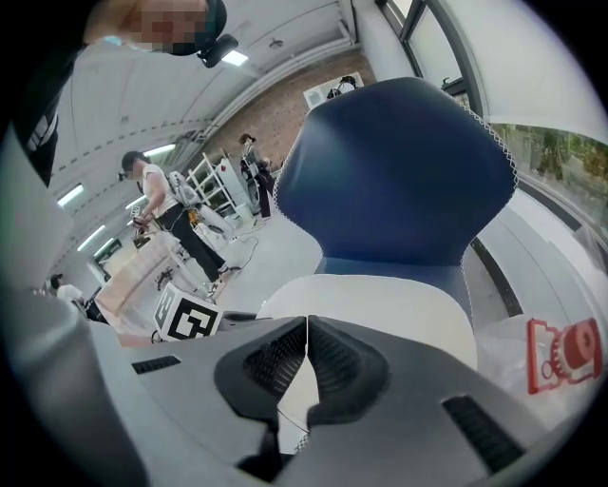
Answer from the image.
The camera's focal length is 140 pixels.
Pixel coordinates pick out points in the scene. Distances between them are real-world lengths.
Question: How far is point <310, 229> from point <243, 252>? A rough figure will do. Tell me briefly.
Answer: roughly 6 feet

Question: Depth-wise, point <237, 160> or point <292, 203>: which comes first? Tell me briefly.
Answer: The nearer one is point <292, 203>.

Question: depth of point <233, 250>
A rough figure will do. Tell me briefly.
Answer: It's roughly 7 feet from the lens.

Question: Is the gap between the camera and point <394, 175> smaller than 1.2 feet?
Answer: yep

